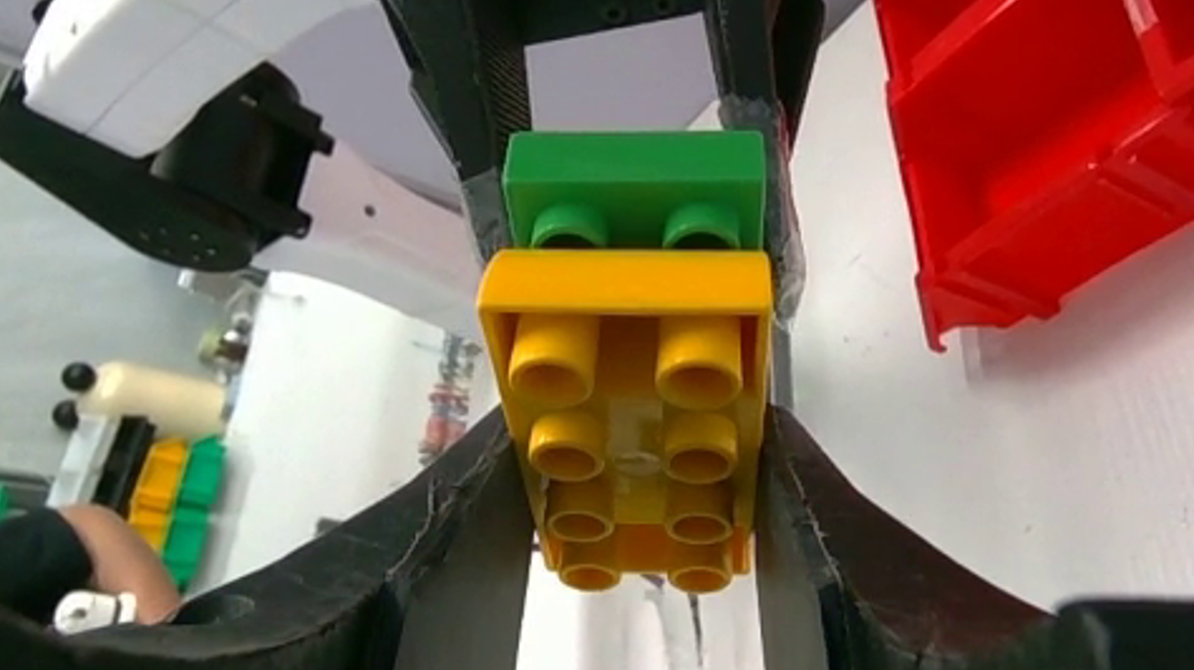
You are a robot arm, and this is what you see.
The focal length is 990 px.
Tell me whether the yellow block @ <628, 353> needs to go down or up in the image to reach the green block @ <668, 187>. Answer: up
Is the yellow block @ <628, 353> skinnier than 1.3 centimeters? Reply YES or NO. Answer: NO
